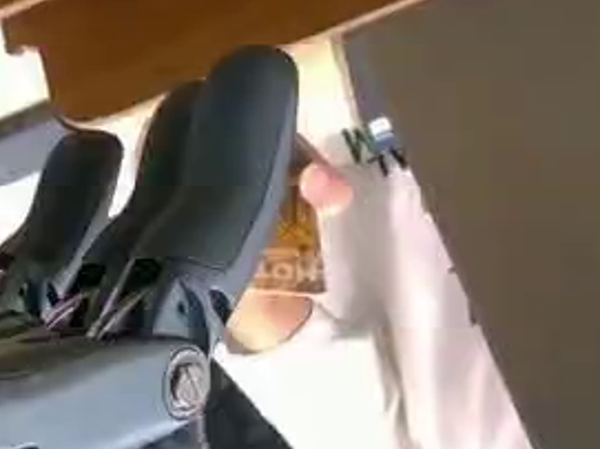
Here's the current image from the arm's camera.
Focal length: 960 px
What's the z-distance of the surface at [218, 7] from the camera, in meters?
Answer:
0.215 m.
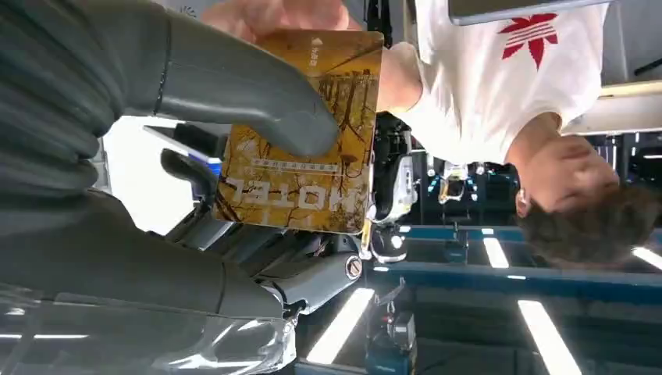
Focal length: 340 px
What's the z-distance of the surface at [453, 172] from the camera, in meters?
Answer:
3.822 m.
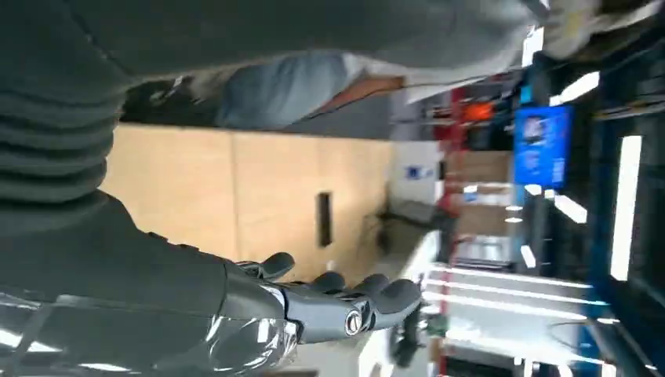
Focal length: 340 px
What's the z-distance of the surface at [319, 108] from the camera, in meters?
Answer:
1.078 m.
